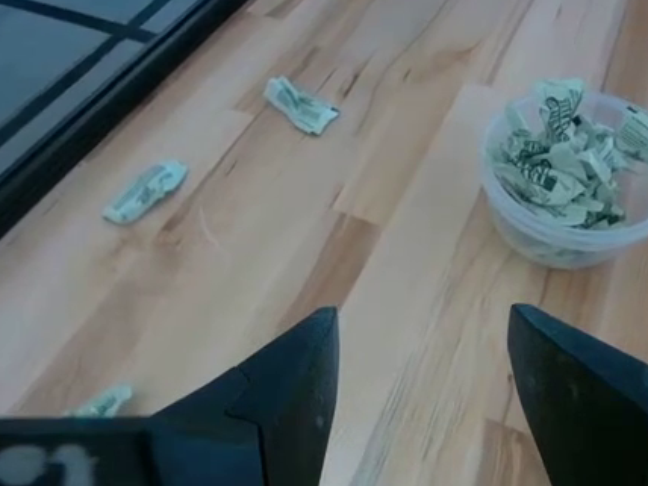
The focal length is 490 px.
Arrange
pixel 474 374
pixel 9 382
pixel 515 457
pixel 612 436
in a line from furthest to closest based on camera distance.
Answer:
pixel 9 382, pixel 474 374, pixel 515 457, pixel 612 436

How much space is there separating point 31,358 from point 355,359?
0.176m

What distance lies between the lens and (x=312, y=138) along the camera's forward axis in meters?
0.349

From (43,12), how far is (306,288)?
2.449 metres

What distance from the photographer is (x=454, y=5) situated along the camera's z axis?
420 millimetres

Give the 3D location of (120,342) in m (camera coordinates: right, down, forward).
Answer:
(-0.109, 0.054, 0.280)

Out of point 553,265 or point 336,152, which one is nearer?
point 553,265

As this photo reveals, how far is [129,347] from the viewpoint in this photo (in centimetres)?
27.8

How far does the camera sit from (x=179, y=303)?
289 millimetres

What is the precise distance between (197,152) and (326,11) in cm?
18.8

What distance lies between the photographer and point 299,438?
75 millimetres

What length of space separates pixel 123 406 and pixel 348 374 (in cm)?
11.5

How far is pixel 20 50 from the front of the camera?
2039 millimetres

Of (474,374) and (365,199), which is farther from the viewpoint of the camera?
(365,199)

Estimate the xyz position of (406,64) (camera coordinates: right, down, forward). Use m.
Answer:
(0.066, -0.141, 0.382)

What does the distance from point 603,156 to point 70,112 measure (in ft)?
1.162

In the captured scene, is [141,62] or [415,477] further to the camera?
[141,62]

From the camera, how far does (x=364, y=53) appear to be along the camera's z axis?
1.302 feet

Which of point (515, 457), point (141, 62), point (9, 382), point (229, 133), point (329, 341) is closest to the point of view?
point (329, 341)

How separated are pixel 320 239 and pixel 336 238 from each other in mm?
10

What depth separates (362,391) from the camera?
0.243 meters

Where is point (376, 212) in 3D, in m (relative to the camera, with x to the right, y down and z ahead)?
(0.033, -0.019, 0.305)

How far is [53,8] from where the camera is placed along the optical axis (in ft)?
7.225
